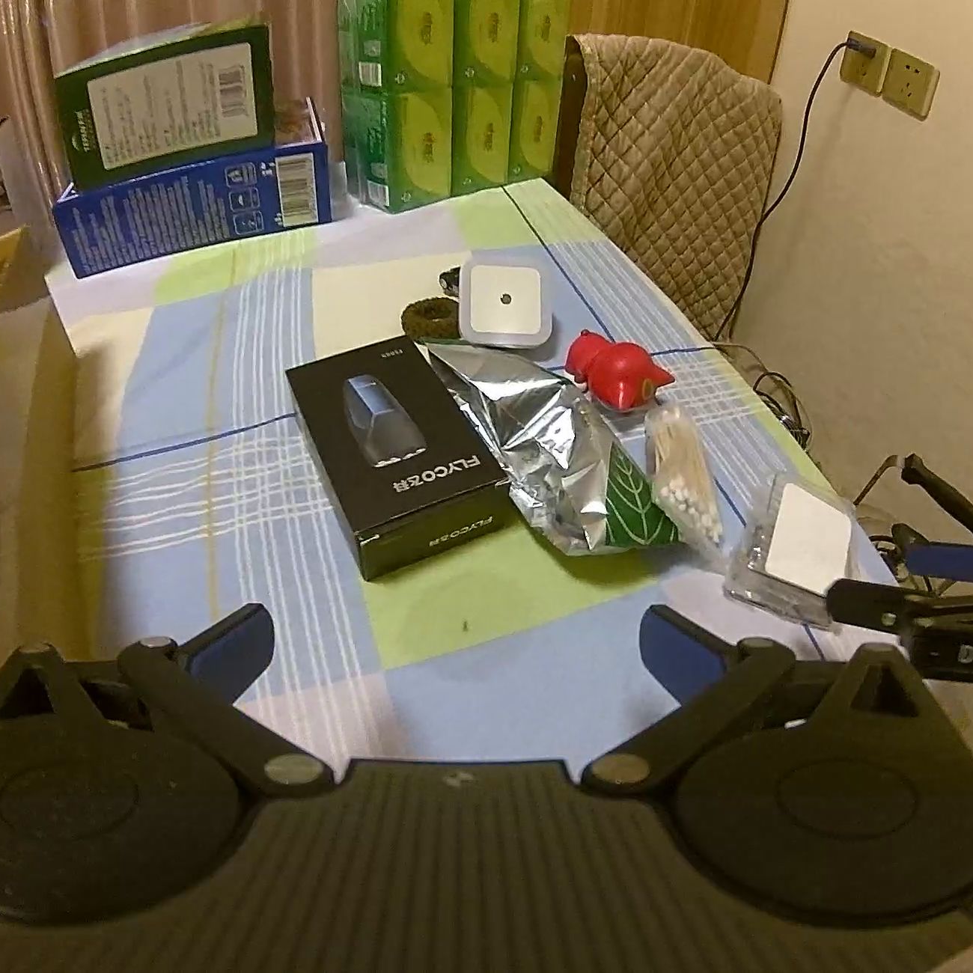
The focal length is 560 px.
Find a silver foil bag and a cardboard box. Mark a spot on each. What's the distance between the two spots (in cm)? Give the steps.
Silver foil bag: at (578, 488), depth: about 27.1 cm
Cardboard box: at (417, 484), depth: about 26.0 cm
Difference across the image: about 7.9 cm
Depth difference = 27.1 - 26.0 = 1.1 cm
Straight-line distance = sqrt(difference across the image^2 + depth difference^2) = sqrt(7.9^2 + 1.1^2) = 8.0 cm
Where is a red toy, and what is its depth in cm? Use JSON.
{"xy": [620, 373], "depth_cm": 33.4}
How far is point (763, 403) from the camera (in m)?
0.380
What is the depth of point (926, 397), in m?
0.605
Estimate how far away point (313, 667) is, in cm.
24.3
